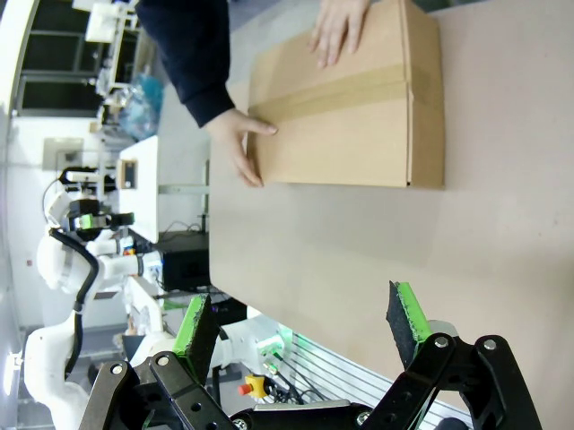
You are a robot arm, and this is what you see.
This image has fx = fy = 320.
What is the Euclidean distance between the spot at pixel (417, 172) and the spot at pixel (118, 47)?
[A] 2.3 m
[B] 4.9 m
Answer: B
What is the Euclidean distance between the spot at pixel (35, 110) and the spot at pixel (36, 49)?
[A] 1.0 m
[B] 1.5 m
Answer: A
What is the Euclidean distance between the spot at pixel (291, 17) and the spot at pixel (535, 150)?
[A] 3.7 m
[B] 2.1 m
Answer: B
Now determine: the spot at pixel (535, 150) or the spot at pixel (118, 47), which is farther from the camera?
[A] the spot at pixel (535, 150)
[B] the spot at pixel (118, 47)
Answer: B
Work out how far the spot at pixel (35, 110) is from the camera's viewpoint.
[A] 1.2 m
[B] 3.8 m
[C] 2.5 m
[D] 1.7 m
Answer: B
